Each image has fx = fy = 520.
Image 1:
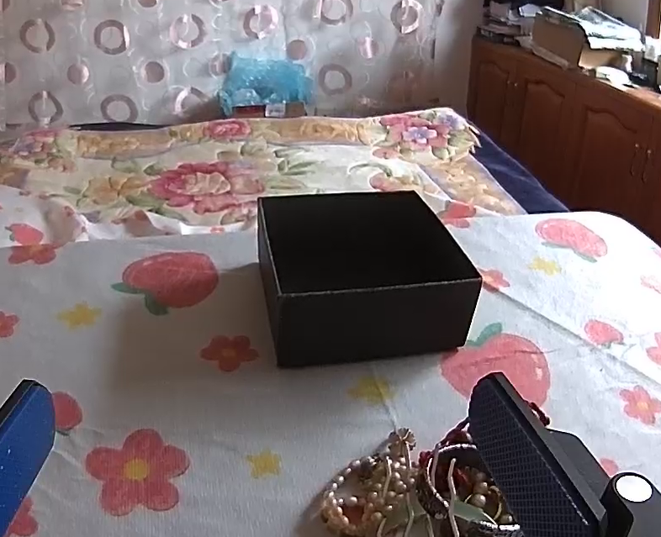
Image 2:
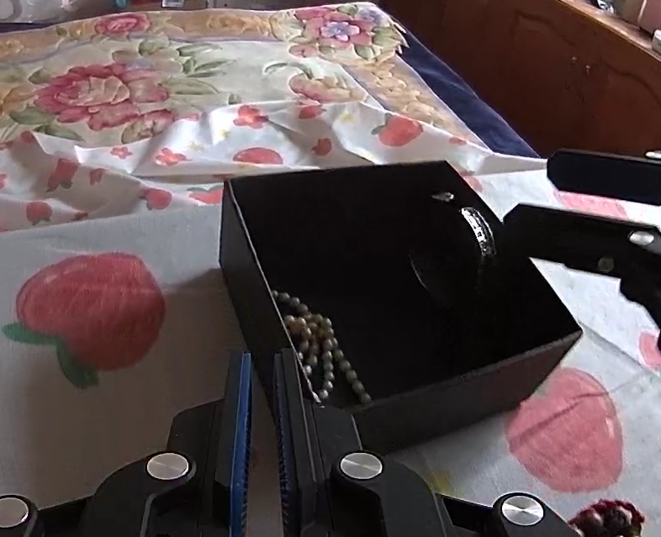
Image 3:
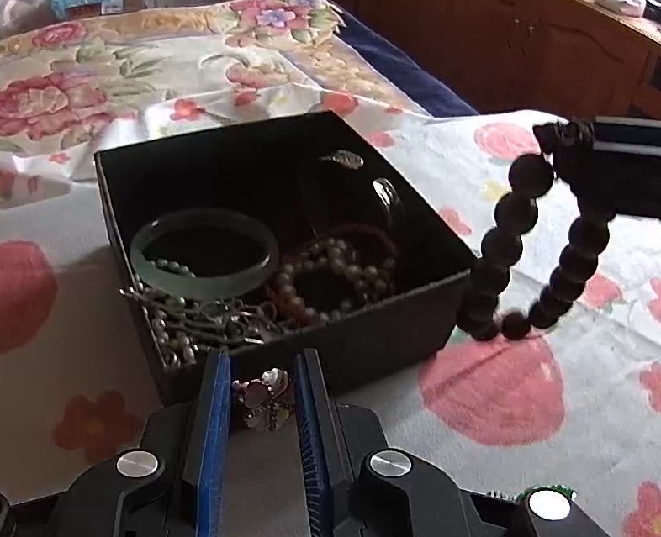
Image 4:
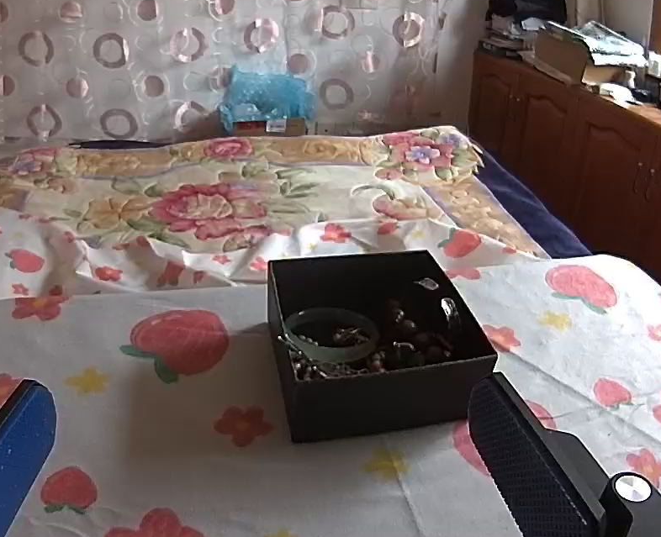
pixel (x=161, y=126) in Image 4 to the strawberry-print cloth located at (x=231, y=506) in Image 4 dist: 202 cm
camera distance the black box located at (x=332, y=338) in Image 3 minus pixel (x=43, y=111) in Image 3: -67 cm
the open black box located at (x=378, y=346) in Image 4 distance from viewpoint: 37 cm
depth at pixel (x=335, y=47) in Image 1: 207 cm
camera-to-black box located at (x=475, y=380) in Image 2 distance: 18 cm
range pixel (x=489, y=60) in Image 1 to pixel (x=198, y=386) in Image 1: 222 cm
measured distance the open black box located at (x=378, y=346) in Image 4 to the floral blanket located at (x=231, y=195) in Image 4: 93 cm
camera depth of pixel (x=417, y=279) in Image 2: 29 cm
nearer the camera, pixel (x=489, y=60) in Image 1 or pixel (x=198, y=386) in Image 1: Pixel (x=198, y=386) in Image 1
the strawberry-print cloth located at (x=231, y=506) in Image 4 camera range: 27 cm
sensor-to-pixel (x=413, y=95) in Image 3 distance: 104 cm
